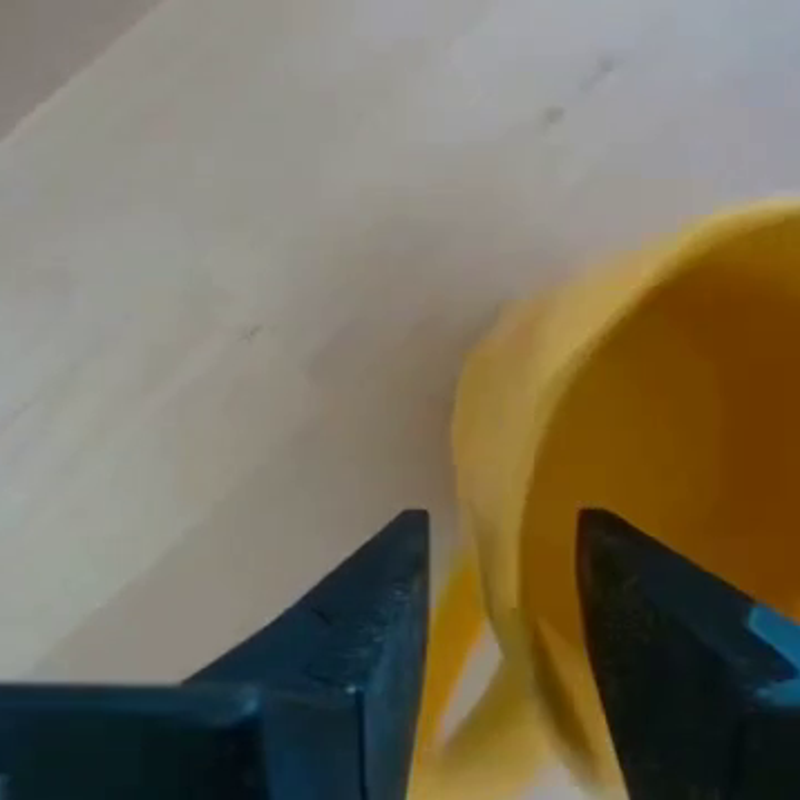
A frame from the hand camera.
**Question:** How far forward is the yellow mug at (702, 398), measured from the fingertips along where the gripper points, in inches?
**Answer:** I'd say 2.7 in.

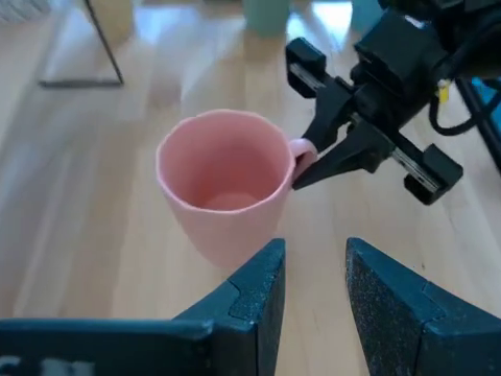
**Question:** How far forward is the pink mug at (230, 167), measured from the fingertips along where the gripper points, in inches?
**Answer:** I'd say 7.1 in.

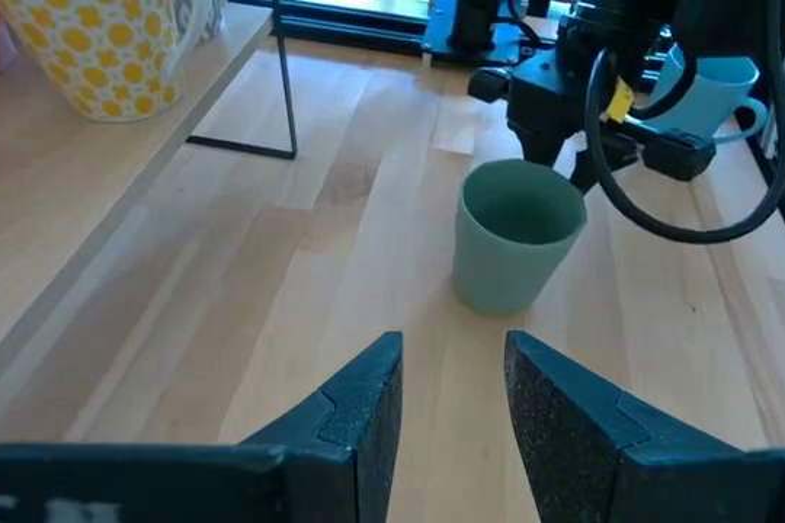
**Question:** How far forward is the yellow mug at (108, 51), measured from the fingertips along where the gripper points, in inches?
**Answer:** I'd say 6.4 in.

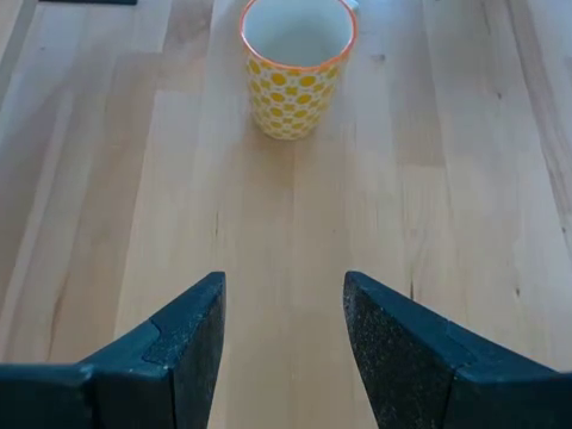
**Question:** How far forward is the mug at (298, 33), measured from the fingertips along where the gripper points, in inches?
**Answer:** I'd say 10.4 in.

